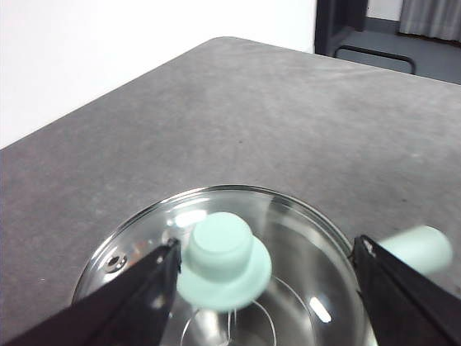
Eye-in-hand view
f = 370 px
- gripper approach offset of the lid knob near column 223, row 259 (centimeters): 4.1
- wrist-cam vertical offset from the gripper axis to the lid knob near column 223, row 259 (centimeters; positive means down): +3.3
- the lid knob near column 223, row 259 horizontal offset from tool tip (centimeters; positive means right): -2.1
